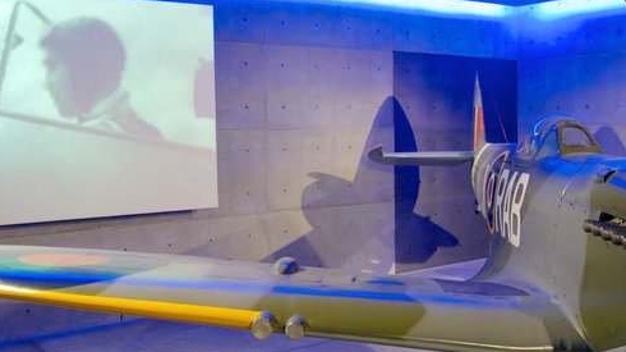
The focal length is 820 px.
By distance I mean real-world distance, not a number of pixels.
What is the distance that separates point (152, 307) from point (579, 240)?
79.1 inches

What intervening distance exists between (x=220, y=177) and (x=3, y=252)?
3957 millimetres

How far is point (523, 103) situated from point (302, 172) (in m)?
3.47

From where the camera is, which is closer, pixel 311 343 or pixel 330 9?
pixel 311 343

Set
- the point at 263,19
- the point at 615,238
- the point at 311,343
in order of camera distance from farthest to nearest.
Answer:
the point at 263,19, the point at 311,343, the point at 615,238

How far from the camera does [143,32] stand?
7.76 metres

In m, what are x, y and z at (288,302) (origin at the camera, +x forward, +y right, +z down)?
(3.75, -0.11, 0.57)

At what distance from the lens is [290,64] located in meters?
8.75

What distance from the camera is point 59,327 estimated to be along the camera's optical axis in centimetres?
748

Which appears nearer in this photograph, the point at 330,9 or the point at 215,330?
the point at 215,330

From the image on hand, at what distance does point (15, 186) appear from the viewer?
23.6 ft

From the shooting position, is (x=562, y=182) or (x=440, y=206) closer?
(x=562, y=182)

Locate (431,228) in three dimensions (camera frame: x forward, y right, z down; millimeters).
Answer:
(9942, 1438, 634)

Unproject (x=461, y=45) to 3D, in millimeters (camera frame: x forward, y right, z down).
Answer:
(10254, 1855, -1619)

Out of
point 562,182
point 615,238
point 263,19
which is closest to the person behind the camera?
point 615,238

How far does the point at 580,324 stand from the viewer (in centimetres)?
377

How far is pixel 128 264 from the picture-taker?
429 centimetres

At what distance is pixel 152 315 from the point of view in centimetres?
367

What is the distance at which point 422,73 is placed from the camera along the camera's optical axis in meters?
9.80

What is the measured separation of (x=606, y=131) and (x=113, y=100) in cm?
546

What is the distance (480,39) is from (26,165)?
5.77 meters

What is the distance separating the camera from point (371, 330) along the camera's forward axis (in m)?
3.66

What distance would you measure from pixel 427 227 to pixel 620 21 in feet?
10.8
